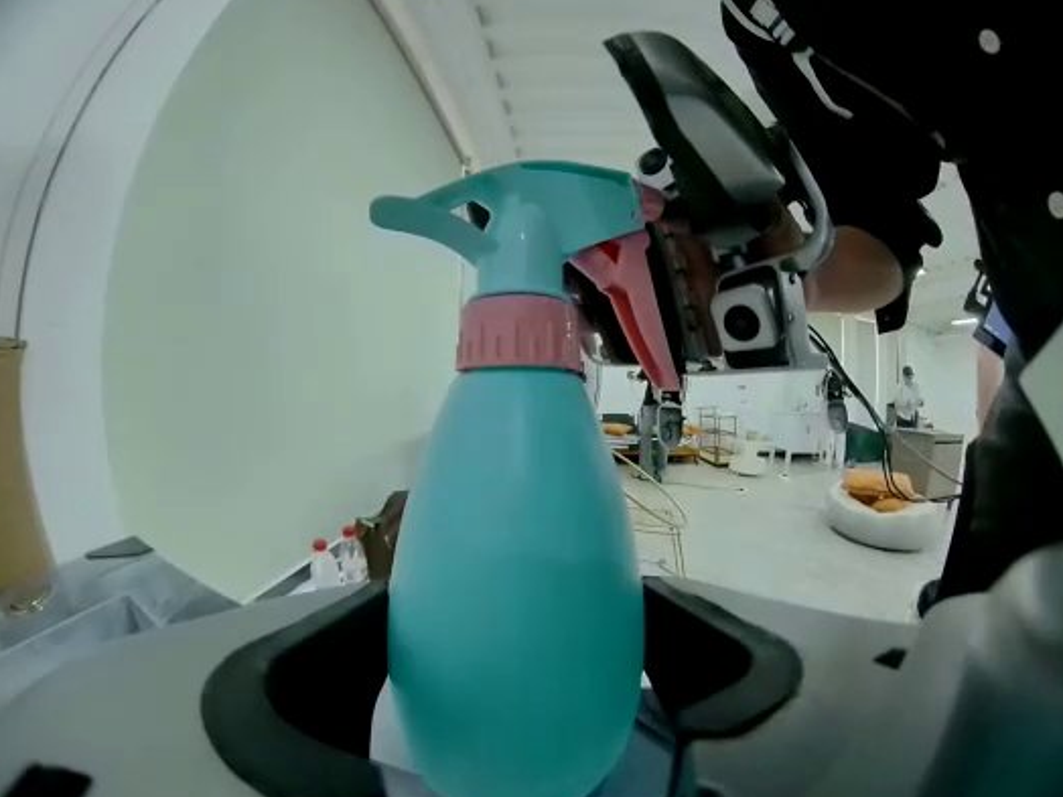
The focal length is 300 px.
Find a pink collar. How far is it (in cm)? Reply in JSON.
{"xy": [518, 335], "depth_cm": 8.7}
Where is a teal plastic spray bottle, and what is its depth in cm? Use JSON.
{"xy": [514, 603], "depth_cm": 7.1}
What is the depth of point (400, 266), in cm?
111.7
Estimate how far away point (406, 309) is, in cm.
119.7
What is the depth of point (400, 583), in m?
0.085
